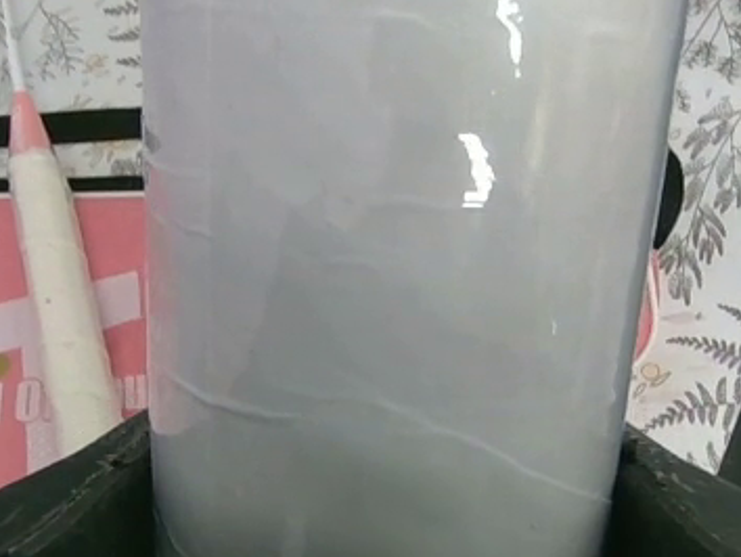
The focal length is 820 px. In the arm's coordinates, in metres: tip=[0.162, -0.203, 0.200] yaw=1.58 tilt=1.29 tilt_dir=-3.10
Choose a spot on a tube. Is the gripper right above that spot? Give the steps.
Tube: at (415, 1)
Going straight down, the gripper lands at: (377, 413)
Gap right in the picture: about 0.012 m
Gap up in the picture: about 0.010 m
Picture right, in the arm's axes = (cos(yaw), sin(yaw)) = (cos(1.58), sin(1.58)) = (-0.009, 1.000)
Picture up, in the arm's axes = (-sin(yaw), cos(yaw)) = (-1.000, -0.009)
Move = gap right * picture right + gap up * picture up = 0.012 * (-0.009, 1.000) + 0.010 * (-1.000, -0.009) = (-0.010, 0.012) m
New position = tip + move = (0.162, -0.203) + (-0.010, 0.012) = (0.152, -0.191) m
Length of the move = sqrt((-0.010)^2 + 0.012^2) = 0.016 m
Lined up (within 0.02 m)? 0.016 < 0.02, so yes
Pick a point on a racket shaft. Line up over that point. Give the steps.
Racket shaft: at (76, 363)
Going straight down, the gripper lands at: (377, 413)
Gap right in the picture: about -0.140 m
Gap up in the picture: about 0.068 m
Picture right, in the arm's axes = (cos(yaw), sin(yaw)) = (cos(1.58), sin(1.58)) = (-0.009, 1.000)
Picture up, in the arm's axes = (-sin(yaw), cos(yaw)) = (-1.000, -0.009)
Move = gap right * picture right + gap up * picture up = -0.140 * (-0.009, 1.000) + 0.068 * (-1.000, -0.009) = (-0.067, -0.141) m
New position = tip + move = (0.162, -0.203) + (-0.067, -0.141) = (0.095, -0.344) m
Length of the move = sqrt((-0.067)^2 + (-0.141)^2) = 0.156 m
Already lined up (within 0.02 m)? 0.156 >= 0.02, so no
